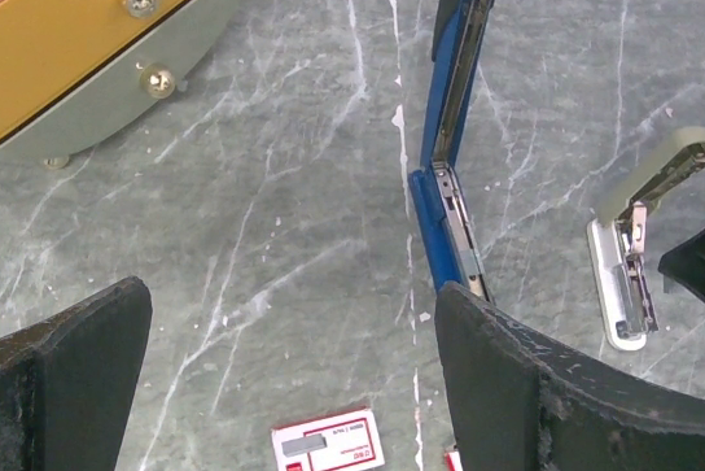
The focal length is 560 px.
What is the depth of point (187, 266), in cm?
39.9
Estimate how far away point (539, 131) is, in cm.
48.4
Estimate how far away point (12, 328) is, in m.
0.367
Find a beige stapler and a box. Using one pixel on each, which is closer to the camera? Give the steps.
Beige stapler: pixel (636, 248), depth ~ 41.9 cm
Box: pixel (327, 452), depth ~ 35.8 cm
Comparison: 35.8 < 41.9
Closer: box
